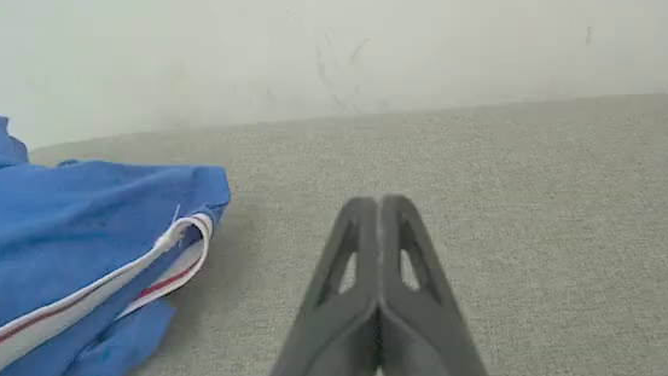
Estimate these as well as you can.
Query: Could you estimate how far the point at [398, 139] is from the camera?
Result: ~41.9 cm.
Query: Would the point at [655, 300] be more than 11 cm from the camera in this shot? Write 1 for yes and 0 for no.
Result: 1
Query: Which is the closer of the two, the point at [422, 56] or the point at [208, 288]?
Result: The point at [208, 288].
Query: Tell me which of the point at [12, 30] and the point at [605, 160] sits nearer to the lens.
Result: The point at [605, 160].
